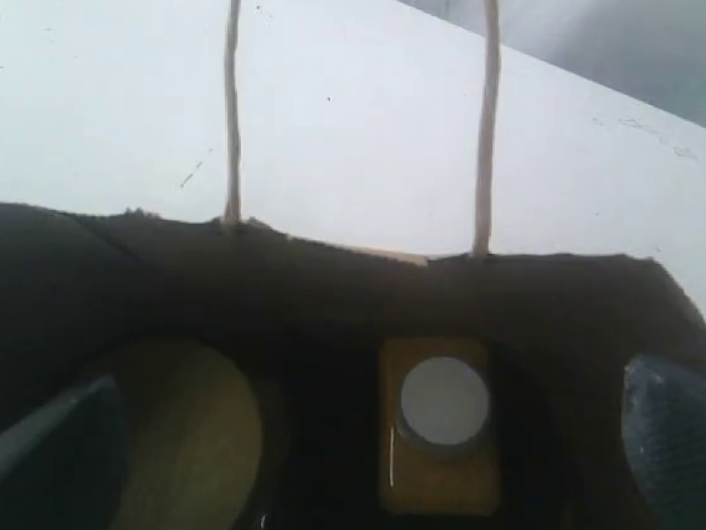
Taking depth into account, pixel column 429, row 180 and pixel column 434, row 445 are 11.1 in apart.
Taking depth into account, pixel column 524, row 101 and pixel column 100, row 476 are 19.6 in apart.
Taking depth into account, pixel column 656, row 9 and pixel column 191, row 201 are 16.9 in apart.
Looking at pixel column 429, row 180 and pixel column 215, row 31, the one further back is pixel column 215, row 31.
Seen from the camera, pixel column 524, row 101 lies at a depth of 20.8 in.
